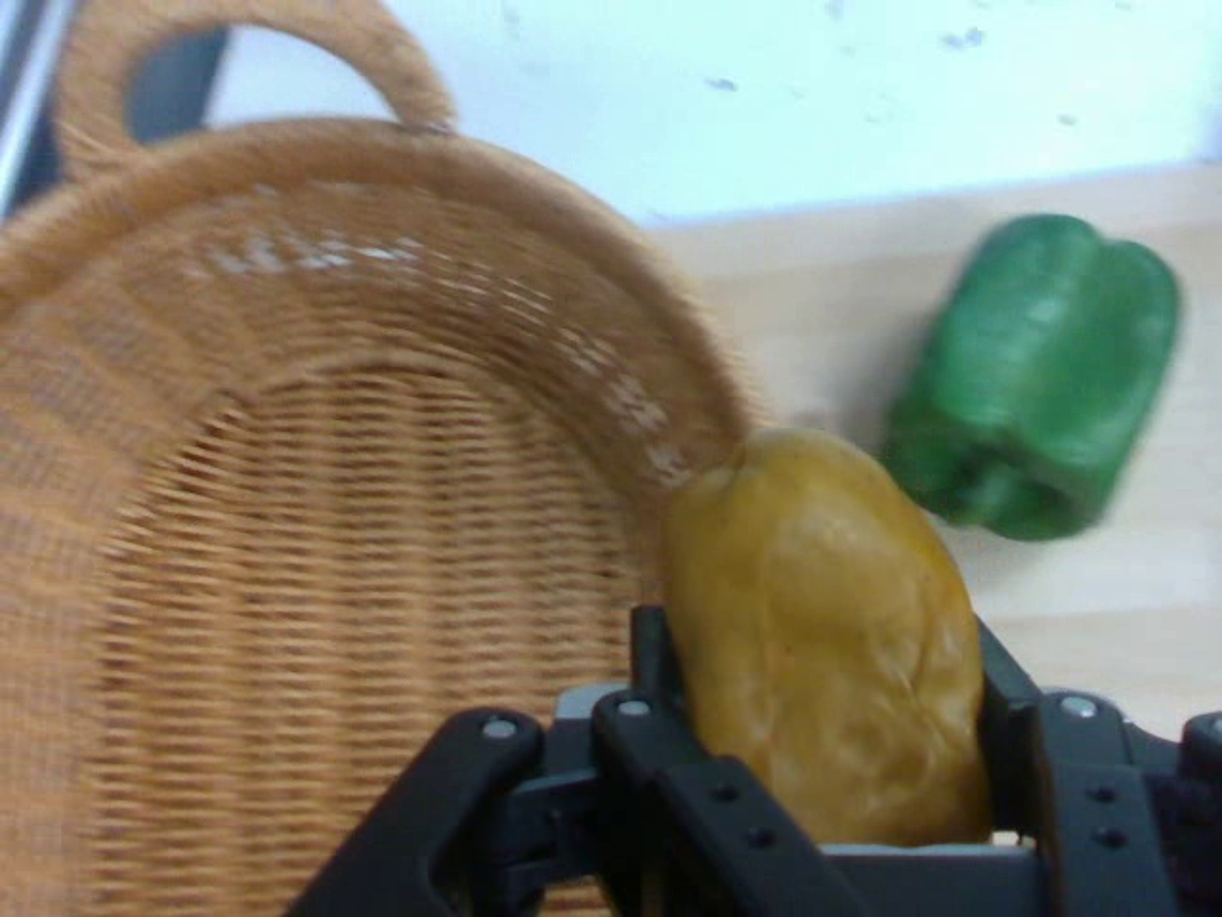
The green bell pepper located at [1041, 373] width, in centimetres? Roughly 5.9 centimetres.
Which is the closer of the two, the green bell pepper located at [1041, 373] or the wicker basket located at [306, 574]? The green bell pepper.
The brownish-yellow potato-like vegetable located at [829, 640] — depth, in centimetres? Roughly 14.7 centimetres.
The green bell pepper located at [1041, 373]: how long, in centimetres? Roughly 8.8 centimetres.
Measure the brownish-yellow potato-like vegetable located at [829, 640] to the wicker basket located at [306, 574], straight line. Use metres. Roughly 0.250 metres.
